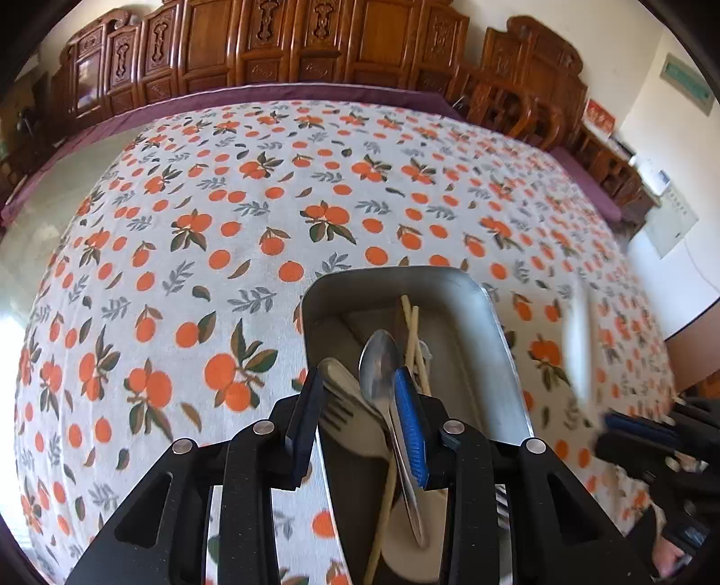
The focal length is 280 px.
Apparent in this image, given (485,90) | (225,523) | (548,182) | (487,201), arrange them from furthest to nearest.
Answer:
(485,90) > (548,182) > (487,201) > (225,523)

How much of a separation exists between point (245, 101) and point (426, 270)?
2.909 ft

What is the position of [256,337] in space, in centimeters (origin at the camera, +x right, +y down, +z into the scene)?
(-7.5, 2.2, 19.1)

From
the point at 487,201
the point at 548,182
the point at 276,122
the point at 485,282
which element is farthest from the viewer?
the point at 548,182

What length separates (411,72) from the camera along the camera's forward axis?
82.0 cm

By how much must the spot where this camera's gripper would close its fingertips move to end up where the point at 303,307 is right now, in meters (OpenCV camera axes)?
(-0.031, -0.034, 0.024)

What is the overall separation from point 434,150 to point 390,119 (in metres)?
0.120

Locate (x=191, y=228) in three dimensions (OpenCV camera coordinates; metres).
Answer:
(-0.168, -0.077, 0.231)

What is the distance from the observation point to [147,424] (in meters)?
0.142

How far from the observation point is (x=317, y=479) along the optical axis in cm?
15.0

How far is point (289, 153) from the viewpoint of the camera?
0.314m

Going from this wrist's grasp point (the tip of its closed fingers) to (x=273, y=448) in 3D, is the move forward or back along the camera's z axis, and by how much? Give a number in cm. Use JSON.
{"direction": "back", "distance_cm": 5.8}

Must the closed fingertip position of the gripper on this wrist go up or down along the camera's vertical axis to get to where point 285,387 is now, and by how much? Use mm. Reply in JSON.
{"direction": "down", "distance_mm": 20}

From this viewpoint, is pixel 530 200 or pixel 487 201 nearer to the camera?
pixel 487 201

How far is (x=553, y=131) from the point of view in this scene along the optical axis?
21.63 inches

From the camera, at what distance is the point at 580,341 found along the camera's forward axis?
0.239m

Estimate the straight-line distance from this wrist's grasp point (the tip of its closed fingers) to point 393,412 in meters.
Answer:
0.040

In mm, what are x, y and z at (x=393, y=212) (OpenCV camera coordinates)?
(36, -100, 280)

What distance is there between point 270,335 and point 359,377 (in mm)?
75

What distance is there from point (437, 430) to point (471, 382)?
0.132m

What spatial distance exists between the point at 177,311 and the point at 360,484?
0.608 feet

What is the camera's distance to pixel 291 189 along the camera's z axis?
0.276 metres

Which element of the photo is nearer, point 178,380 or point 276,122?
point 178,380

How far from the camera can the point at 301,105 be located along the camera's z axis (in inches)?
16.23

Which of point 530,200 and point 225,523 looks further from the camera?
point 530,200

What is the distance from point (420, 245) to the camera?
26.1 centimetres

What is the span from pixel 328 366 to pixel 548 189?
53.1 centimetres
